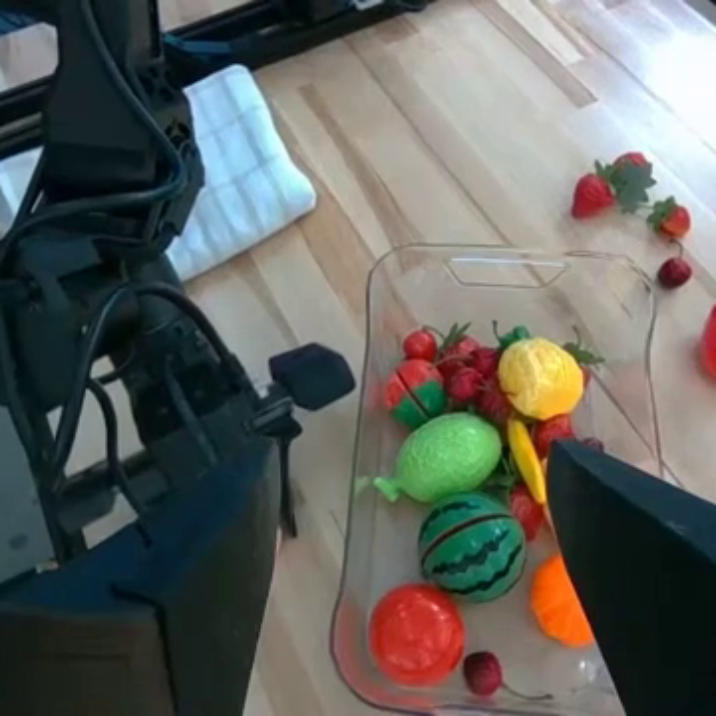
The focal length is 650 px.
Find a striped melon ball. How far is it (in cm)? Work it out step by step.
Pixel: (472, 543)
Endpoints: (423, 521), (521, 570)
Size in pixels = sqrt((521 - 423)**2 + (570 - 521)**2) = 110 px
Real size ~ 6.0 cm
Distance = focal length * real size / size in pixels = 650 * 6.0 / 110 = 35.5 cm
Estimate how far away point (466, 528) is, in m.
0.36
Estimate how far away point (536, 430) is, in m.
0.41
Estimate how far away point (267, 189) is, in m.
0.52
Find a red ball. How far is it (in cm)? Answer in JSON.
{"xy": [675, 275], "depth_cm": 48.4}
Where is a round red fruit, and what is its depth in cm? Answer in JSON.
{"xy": [418, 345], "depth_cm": 45.3}
